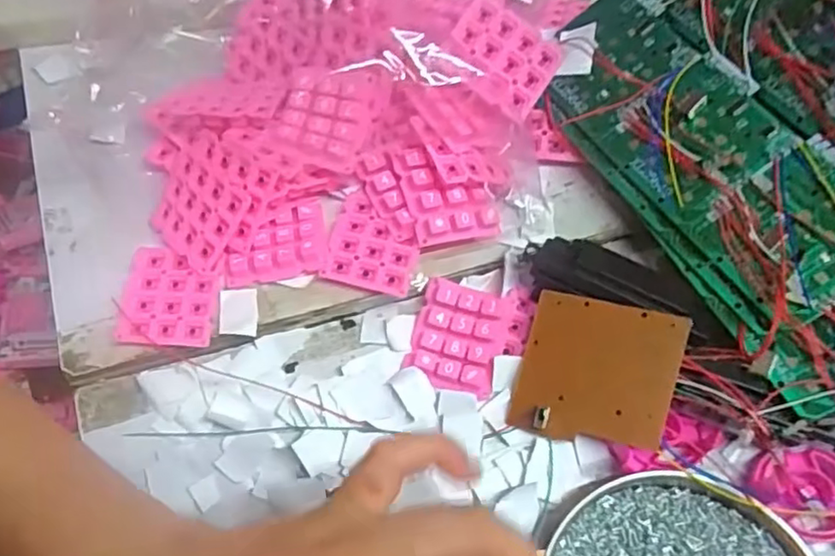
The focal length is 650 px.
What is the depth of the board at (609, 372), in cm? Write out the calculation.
Edges: (521, 358), (674, 390)
Physical size: about 8.0 cm
Size in pixels = sqrt((674 - 521)^2 + (390 - 358)^2) = 156 px
Depth = focal length * physical size / size in pixels = 650 * 8.0 / 156 = 33.3 cm
